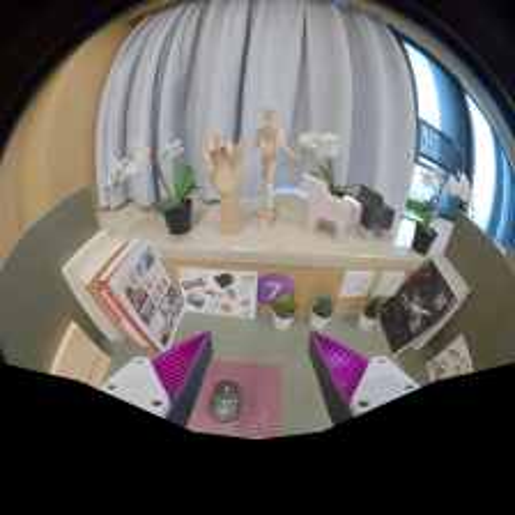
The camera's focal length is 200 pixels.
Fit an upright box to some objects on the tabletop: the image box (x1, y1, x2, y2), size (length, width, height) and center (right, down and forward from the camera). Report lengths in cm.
1. small potted succulent: [274, 294, 297, 329], [5.1, 4.6, 9.5], [6.8, 15.0, 51.4] cm
2. small potted succulent: [356, 297, 382, 331], [5.9, 4.5, 10.2], [32.0, 16.5, 49.6] cm
3. small potted succulent: [310, 297, 336, 329], [5.7, 3.8, 9.7], [17.1, 15.4, 51.0] cm

